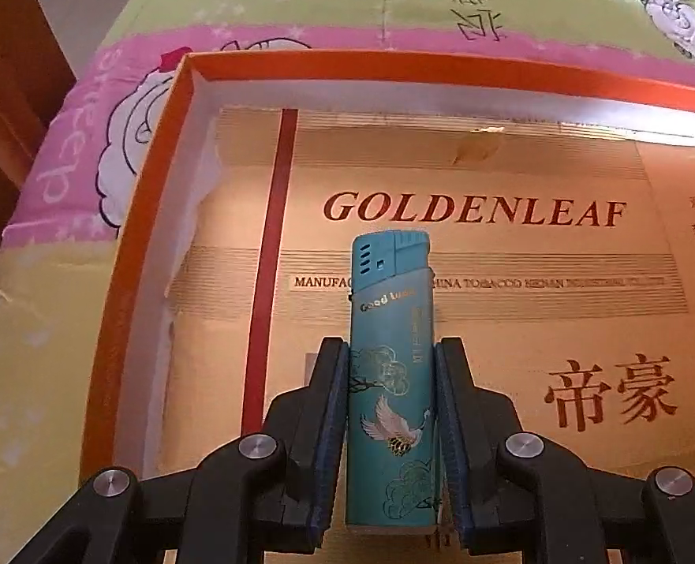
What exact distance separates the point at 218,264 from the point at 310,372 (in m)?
0.049

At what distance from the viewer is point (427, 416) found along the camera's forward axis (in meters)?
0.114

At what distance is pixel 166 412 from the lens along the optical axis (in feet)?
0.462

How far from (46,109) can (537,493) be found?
26.0 cm

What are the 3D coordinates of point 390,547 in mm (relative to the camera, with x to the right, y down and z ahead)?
(10, 74, 120)

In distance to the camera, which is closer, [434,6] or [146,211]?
[146,211]

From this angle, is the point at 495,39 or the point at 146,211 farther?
the point at 495,39

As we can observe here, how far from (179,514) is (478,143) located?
0.528 ft

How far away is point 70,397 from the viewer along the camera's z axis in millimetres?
145

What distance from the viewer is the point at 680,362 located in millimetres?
138

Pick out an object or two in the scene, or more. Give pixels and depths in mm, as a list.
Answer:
- cardboard sheet (483, 270): 156 mm
- lighter (390, 381): 117 mm
- orange tray (144, 239): 142 mm

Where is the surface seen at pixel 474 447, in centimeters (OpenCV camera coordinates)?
(2.2, 3.0, 8.2)

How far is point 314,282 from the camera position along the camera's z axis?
15.7 cm

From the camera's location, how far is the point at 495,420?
0.090 m

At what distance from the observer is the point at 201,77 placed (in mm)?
168

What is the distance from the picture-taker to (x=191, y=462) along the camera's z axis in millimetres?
134

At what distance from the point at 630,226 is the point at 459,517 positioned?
137mm

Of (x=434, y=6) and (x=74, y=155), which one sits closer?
(x=74, y=155)
